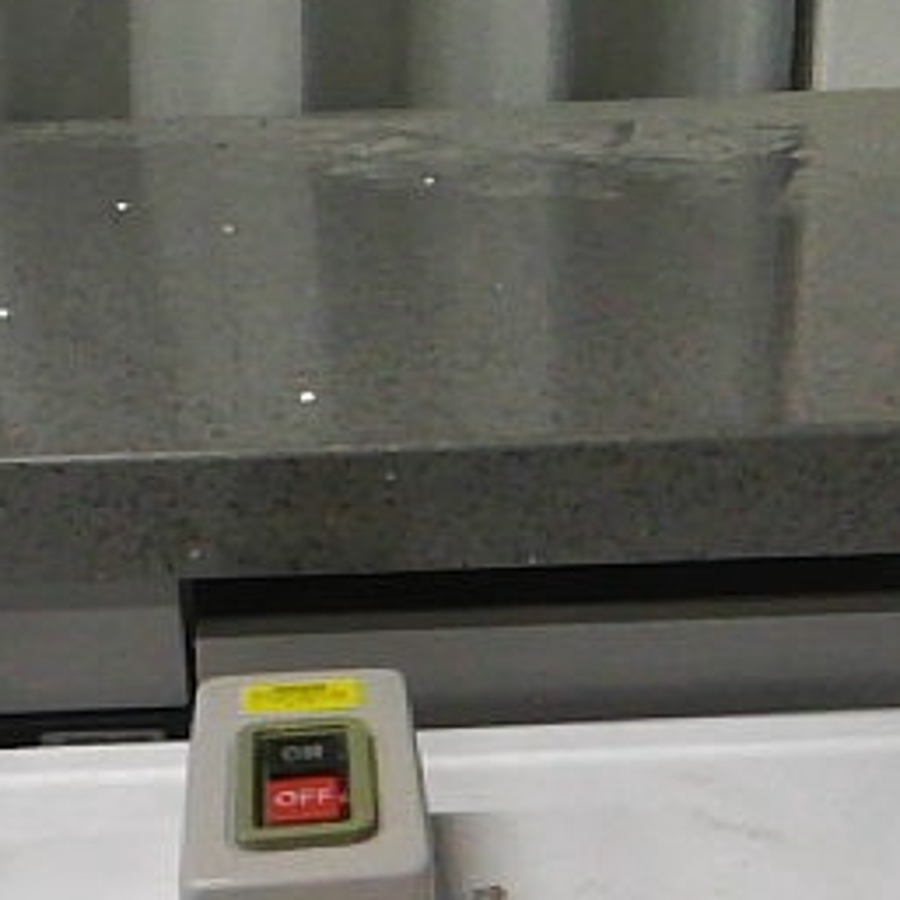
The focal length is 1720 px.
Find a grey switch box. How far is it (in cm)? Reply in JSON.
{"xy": [313, 887], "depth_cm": 37.7}
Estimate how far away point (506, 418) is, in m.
0.516
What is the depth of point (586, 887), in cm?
45.7
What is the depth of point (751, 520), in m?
0.505
